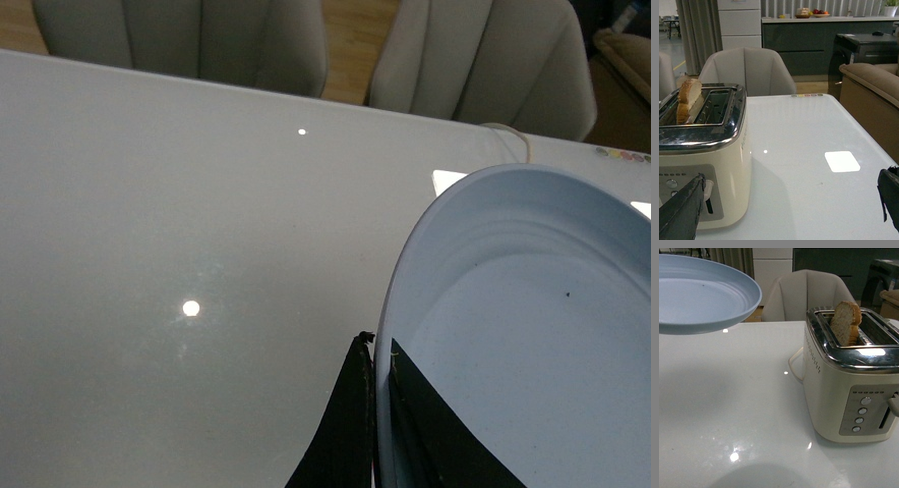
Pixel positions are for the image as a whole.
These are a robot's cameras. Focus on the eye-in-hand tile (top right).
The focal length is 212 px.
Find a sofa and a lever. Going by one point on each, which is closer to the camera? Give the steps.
Sofa: at (881, 95), depth ≈ 124.4 cm
Lever: at (708, 197), depth ≈ 25.5 cm
Depths: 25.5 < 124.4
Answer: lever
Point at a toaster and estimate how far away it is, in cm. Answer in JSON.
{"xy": [693, 153], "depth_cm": 25.4}
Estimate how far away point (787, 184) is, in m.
0.457
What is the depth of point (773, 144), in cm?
58.5
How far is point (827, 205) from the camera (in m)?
0.405
